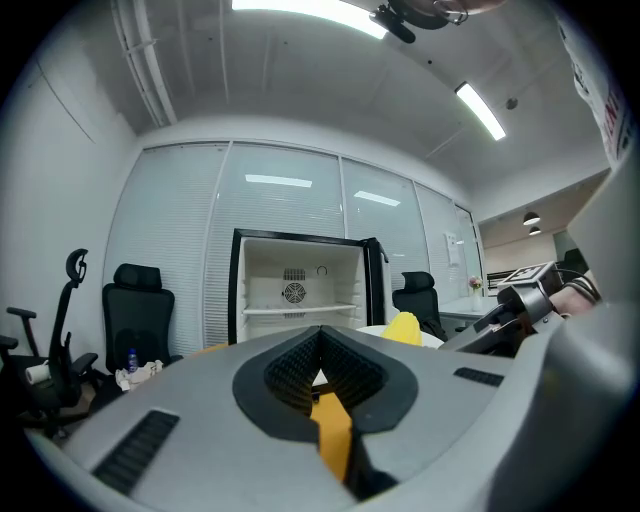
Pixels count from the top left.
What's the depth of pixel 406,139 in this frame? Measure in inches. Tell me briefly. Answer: Relative to the camera, pixel 406,139 sits at a depth of 76 in.
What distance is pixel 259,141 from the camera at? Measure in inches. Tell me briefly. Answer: Measured from the camera, pixel 259,141 is 44 in away.
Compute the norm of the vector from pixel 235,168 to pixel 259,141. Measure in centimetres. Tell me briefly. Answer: The distance of pixel 235,168 from pixel 259,141 is about 36 cm.
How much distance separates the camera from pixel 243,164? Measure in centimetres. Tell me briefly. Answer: Pixel 243,164 sits 106 cm from the camera.
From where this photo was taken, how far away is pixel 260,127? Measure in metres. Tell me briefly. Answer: Pixel 260,127 lies at roughly 1.18 m from the camera.
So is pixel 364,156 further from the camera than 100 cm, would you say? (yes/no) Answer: yes
